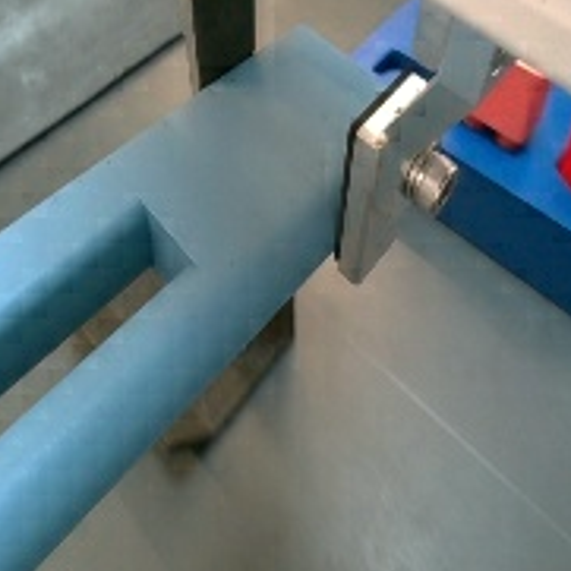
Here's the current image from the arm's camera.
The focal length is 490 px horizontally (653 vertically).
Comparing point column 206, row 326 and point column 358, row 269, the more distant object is point column 358, row 269.
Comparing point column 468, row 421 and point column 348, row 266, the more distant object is point column 468, row 421.
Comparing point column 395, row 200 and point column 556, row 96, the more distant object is point column 556, row 96.
